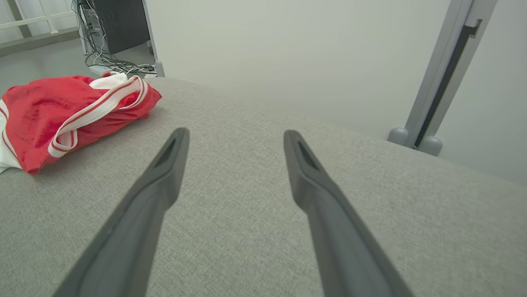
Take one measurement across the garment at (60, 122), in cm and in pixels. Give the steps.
Physical size ≈ 10.1 cm
Opposite edges: (38, 79), (74, 150)
Size in the image = √((74 - 38)² + (150 - 79)²) = 80 px
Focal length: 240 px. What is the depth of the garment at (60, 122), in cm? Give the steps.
Depth = focal length × physical size / size in the image = 240 × 10.1 / 80 = 30.3 cm
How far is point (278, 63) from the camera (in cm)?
72.7
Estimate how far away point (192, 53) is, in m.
0.952
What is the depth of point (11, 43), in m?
2.252
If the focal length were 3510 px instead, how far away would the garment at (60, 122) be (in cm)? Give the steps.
Depth = focal length × physical size / size in the image = 3510 × 10.1 / 80 = 443.1 cm
